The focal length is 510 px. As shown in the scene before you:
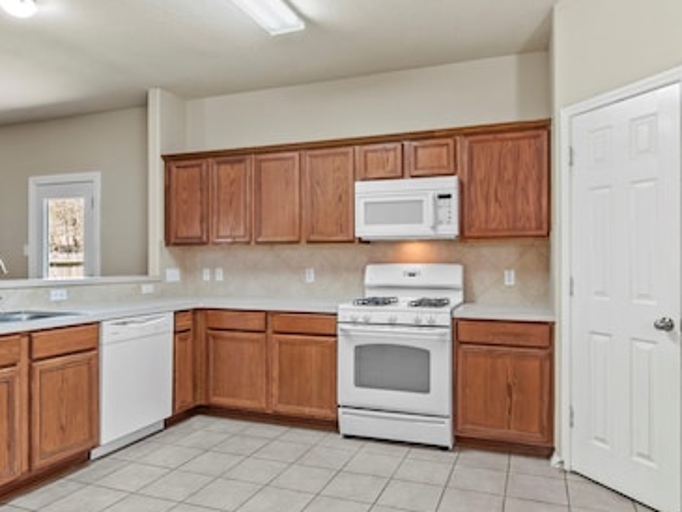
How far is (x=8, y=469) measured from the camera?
8.47 ft

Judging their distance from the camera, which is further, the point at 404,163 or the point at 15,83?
the point at 15,83

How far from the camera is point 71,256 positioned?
5.19 m

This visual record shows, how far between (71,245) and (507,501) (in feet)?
15.3

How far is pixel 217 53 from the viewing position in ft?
12.3

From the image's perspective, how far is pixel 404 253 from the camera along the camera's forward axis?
401cm

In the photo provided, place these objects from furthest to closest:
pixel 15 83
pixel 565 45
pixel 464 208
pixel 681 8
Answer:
pixel 15 83 → pixel 464 208 → pixel 565 45 → pixel 681 8

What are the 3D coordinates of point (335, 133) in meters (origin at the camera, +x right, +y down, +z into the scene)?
(-0.04, -1.03, 4.30)

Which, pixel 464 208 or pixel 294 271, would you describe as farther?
pixel 294 271

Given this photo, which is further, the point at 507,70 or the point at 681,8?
the point at 507,70

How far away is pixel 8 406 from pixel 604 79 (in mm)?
3524

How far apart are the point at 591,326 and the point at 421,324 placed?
3.28 feet

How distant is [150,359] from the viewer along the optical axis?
352 cm

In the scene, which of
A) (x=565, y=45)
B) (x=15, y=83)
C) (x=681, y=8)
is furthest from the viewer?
(x=15, y=83)

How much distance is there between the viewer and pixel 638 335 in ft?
8.10

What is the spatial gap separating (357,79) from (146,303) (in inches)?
96.9

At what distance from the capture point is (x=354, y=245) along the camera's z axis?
13.8ft

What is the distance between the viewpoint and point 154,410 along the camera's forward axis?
3.54 m

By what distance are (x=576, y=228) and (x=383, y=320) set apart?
1.31m

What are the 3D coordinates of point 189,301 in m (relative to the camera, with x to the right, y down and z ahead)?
(-1.21, 0.37, 4.10)

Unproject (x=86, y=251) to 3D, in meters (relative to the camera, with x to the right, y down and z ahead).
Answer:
(-2.52, -0.04, 5.12)

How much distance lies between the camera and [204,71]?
412cm

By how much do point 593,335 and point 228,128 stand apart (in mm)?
3523
